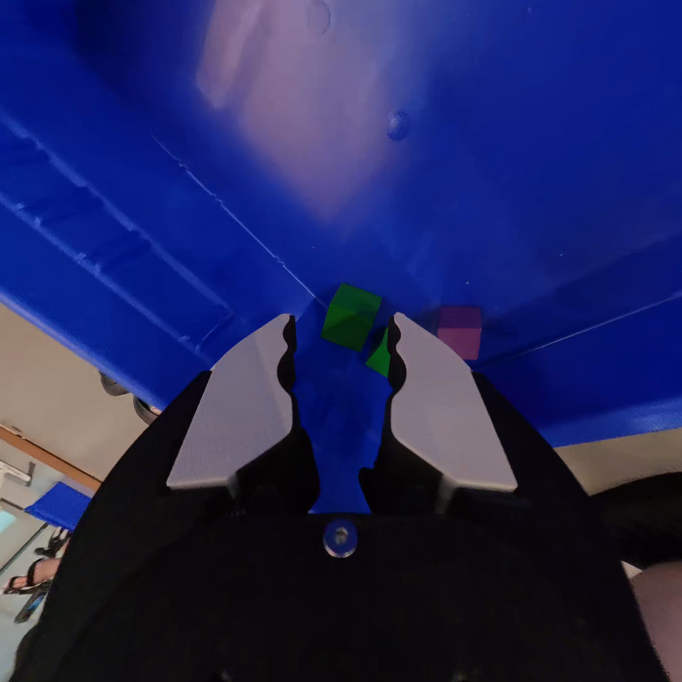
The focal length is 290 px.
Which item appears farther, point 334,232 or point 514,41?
point 334,232

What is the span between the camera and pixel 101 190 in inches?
4.83

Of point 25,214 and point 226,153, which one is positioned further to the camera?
point 226,153

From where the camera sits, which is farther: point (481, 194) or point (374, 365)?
point (374, 365)

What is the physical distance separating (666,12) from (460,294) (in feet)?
0.34

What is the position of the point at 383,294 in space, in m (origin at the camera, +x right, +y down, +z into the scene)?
(0.024, -0.027, 0.165)

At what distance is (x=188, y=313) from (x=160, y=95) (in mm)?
105

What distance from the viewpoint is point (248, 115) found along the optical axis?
0.13 meters

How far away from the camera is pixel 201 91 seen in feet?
0.42

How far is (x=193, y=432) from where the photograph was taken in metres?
0.07

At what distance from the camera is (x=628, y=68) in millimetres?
89

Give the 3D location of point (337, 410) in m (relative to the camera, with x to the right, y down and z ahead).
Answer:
(-0.002, 0.039, 0.159)

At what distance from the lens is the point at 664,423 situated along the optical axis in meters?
0.11

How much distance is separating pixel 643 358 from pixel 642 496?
15.1 centimetres

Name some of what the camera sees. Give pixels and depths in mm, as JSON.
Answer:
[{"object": "blue bin", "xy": [147, 258], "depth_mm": 127}]

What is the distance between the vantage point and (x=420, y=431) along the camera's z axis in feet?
0.24

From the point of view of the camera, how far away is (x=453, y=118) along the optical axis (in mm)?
109

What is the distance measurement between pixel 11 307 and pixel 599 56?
0.21m
